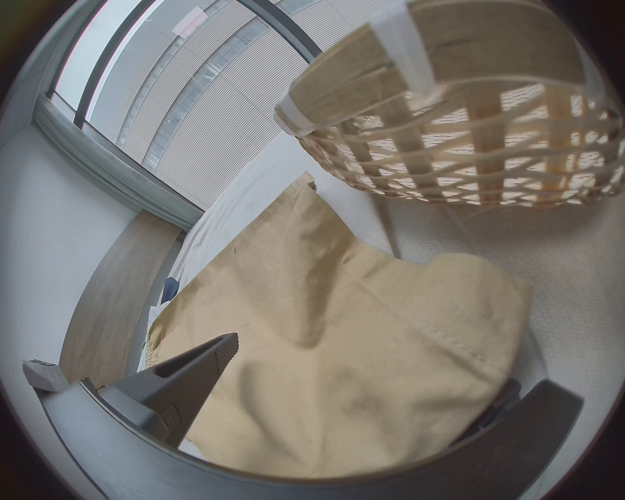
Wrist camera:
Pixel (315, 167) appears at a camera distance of 199 millimetres.
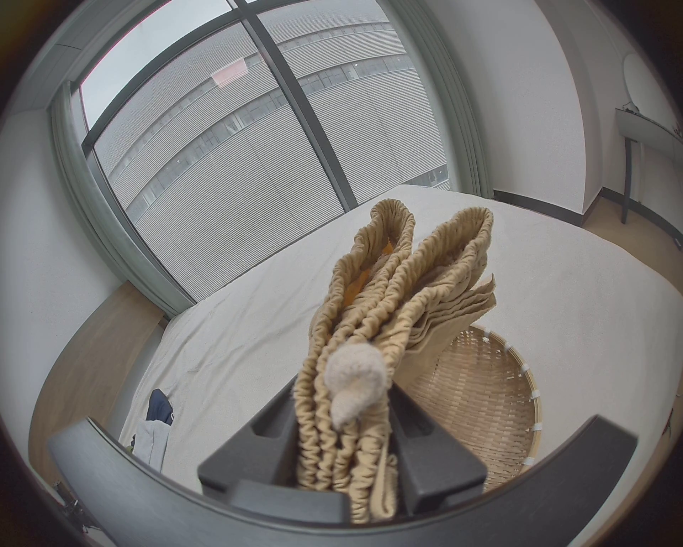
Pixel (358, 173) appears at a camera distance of 1049 millimetres.
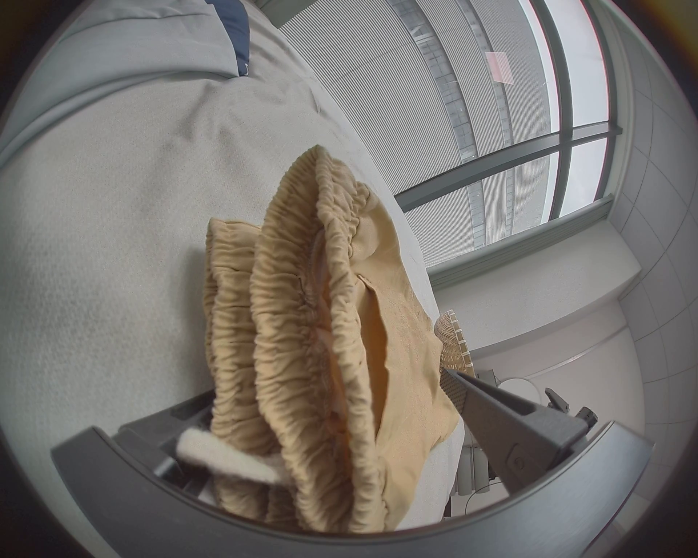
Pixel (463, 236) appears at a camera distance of 1561 millimetres.
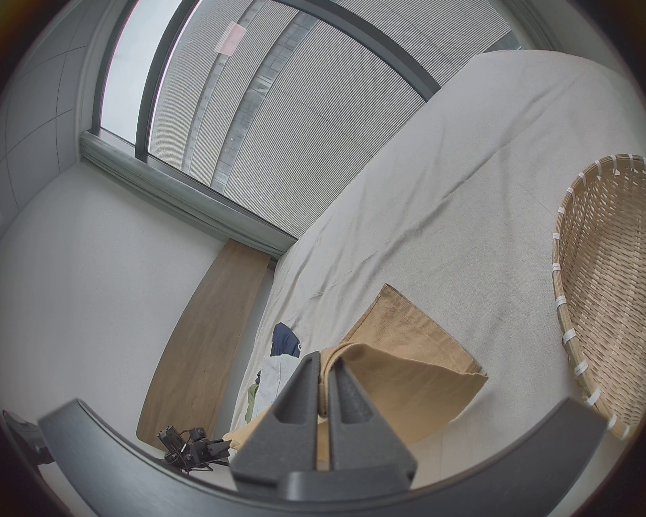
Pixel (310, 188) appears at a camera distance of 1155 millimetres.
